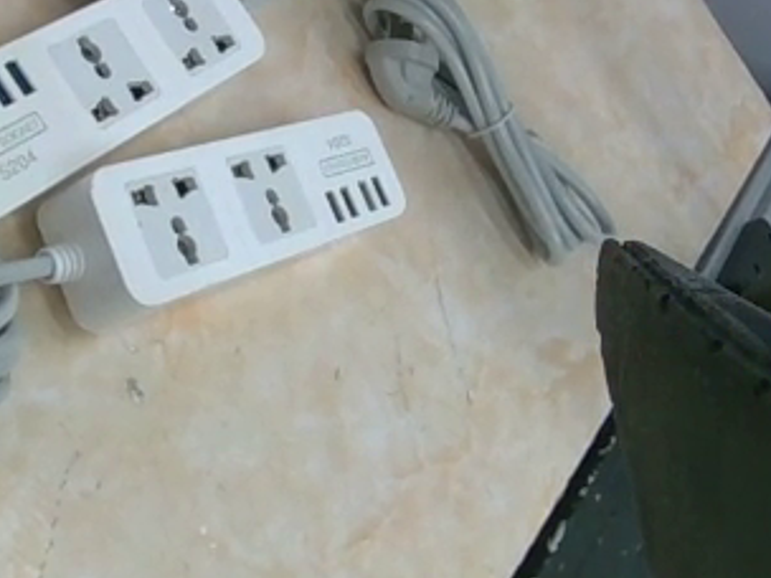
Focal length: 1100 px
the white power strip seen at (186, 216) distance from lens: 37 centimetres.
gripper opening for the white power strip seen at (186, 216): 5 centimetres.
